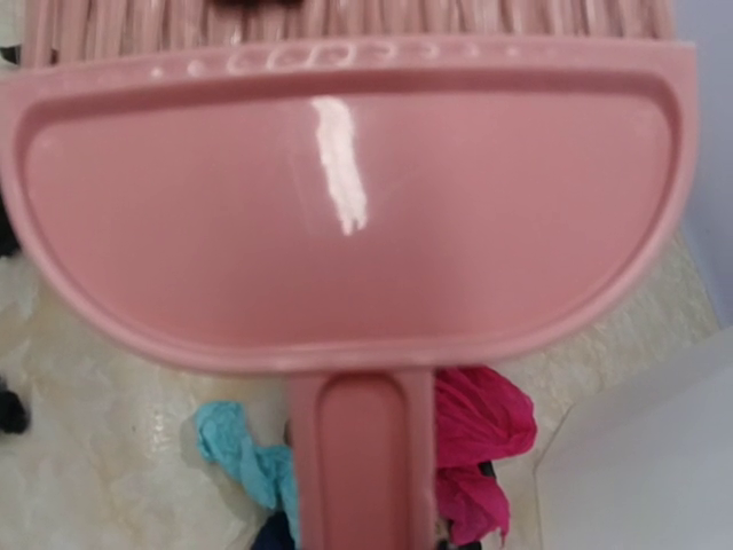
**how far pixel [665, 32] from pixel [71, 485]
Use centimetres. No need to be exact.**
approximately 24 centimetres

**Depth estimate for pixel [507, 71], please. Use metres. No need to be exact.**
approximately 0.09 metres

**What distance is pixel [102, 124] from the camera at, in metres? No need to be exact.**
approximately 0.09 metres

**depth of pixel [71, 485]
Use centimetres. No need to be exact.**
approximately 21 centimetres

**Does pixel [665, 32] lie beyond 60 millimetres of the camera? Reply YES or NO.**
YES

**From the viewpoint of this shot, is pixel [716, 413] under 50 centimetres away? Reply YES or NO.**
YES

